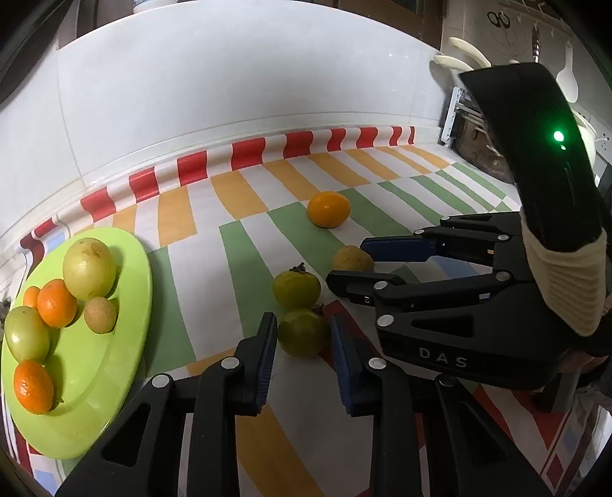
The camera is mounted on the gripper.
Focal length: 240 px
Compared with the spot at (269,304), the spot at (176,196) is farther from the lens by 9.2 cm.
The z-distance from the camera to the spot at (397,215) is 23.1 cm.
Between the spot at (278,102) and the spot at (201,211), the nearer to the camera turns out to be the spot at (201,211).
